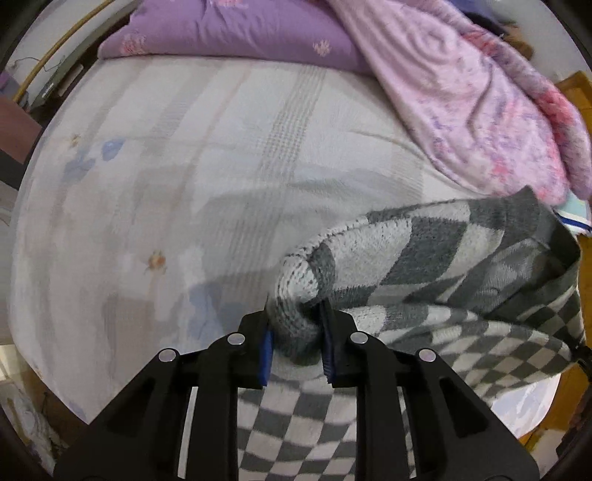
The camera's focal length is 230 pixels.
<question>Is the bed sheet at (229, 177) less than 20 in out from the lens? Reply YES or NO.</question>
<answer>YES</answer>
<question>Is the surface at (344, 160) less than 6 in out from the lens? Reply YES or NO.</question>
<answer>NO</answer>
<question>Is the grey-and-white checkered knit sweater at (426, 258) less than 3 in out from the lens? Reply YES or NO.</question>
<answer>NO</answer>
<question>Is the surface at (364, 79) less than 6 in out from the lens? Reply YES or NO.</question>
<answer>NO</answer>
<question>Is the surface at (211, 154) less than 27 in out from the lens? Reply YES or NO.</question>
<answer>YES</answer>
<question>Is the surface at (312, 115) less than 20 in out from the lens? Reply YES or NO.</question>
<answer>YES</answer>
